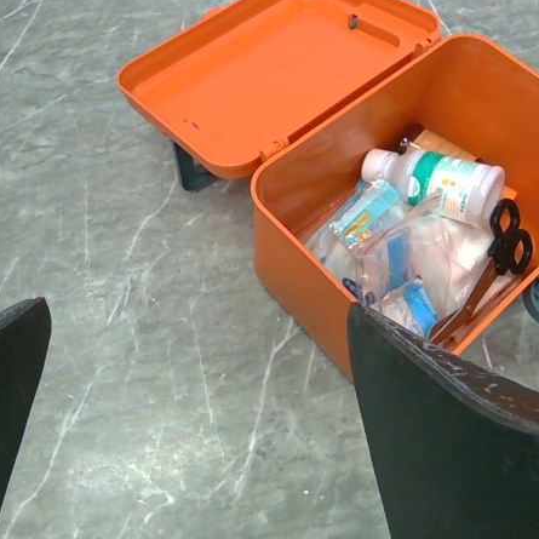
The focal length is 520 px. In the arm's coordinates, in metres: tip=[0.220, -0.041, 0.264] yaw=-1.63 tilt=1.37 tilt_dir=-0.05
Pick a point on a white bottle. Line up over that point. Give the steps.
White bottle: at (420, 172)
Where the gripper would land: (213, 442)
Gap right in the picture ≈ 0.152 m
Gap up in the picture ≈ 0.180 m
Picture right, in the arm's axes = (cos(yaw), sin(yaw)) = (cos(-1.63), sin(-1.63)) = (-0.059, -0.998)
Picture up, in the arm's axes = (-sin(yaw), cos(yaw)) = (0.998, -0.059)
Move = gap right * picture right + gap up * picture up = 0.152 * (-0.059, -0.998) + 0.180 * (0.998, -0.059) = (0.171, -0.162) m
Target = tip + move = (0.220, -0.041) + (0.171, -0.162) = (0.391, -0.203) m
Length of the move = sqrt(0.171^2 + (-0.162)^2) = 0.236 m
Already lined up (within 0.02 m)? 0.236 >= 0.02, so no
